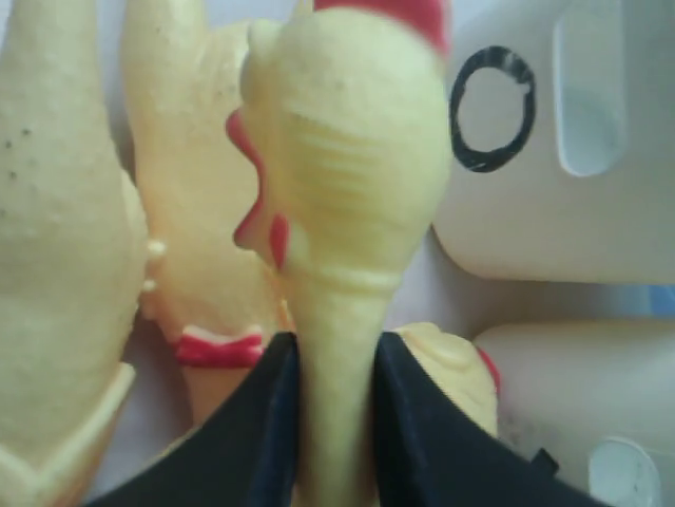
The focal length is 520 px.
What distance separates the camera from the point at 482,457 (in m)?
0.069

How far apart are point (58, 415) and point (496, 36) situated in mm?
250

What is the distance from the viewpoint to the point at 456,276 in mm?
327

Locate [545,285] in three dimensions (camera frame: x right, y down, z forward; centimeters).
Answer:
(15.0, 4.0, 37.5)

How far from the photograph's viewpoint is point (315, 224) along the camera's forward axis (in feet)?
0.335

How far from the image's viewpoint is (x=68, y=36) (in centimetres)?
11.5

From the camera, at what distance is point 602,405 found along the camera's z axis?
0.745 ft

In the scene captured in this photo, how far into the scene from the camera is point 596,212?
0.216 meters

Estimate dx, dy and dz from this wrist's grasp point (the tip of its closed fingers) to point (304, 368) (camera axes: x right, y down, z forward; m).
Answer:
(-0.006, -0.005, -0.018)

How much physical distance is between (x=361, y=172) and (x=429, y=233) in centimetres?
22.6

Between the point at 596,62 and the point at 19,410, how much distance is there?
0.771 ft

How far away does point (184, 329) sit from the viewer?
0.183 metres

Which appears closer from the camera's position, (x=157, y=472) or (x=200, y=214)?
(x=157, y=472)

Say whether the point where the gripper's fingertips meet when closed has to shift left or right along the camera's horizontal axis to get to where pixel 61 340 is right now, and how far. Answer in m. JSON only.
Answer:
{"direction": "left", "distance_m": 0.069}

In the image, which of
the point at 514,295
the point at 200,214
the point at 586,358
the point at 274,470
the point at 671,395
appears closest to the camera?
the point at 274,470

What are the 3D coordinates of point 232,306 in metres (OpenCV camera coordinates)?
(-0.036, 0.027, 0.183)

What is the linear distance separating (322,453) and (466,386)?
0.338 ft

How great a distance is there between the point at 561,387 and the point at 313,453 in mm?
182

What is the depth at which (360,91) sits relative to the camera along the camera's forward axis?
9.4cm

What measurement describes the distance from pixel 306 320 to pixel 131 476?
150 millimetres

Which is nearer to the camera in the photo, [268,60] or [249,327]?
[268,60]

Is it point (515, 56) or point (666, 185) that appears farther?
point (515, 56)

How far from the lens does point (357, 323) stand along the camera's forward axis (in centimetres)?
10.3

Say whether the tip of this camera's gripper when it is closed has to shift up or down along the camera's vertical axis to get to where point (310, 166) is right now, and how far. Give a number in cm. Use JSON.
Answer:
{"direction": "up", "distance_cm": 4.4}

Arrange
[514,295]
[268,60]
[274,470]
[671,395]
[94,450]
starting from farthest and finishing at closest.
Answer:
[514,295] → [671,395] → [94,450] → [268,60] → [274,470]

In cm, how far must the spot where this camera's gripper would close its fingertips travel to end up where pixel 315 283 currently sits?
2.7

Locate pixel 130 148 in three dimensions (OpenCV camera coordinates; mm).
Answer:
(-86, -34, 220)
